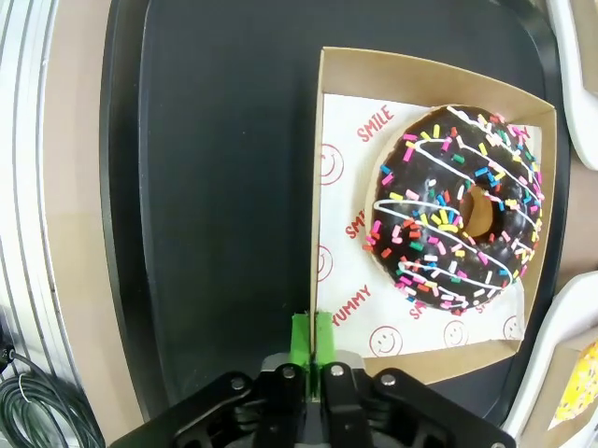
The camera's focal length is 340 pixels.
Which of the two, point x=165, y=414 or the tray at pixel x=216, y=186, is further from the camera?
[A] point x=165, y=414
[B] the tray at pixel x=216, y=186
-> B
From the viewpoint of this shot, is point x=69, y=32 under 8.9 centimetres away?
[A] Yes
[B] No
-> B
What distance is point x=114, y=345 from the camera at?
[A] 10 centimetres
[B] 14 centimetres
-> B
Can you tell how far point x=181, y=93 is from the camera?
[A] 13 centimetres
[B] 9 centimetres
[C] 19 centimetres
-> A
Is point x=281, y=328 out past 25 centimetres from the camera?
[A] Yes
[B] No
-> B
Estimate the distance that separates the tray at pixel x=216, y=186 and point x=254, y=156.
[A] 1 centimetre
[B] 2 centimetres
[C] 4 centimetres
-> B
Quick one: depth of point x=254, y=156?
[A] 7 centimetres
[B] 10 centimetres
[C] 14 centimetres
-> C
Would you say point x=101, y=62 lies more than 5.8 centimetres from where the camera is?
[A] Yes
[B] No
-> A
